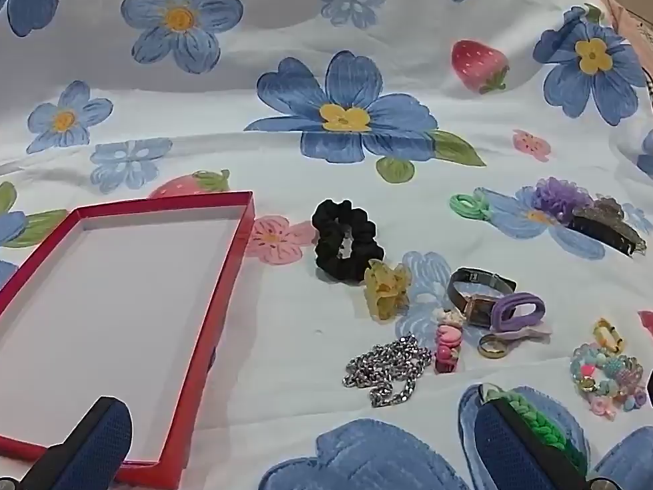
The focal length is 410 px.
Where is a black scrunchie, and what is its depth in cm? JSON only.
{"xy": [331, 219], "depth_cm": 36.7}
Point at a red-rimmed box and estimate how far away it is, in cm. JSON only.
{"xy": [39, 356], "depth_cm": 27.0}
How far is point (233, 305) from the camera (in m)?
0.31
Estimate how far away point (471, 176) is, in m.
0.49
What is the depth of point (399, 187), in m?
0.45
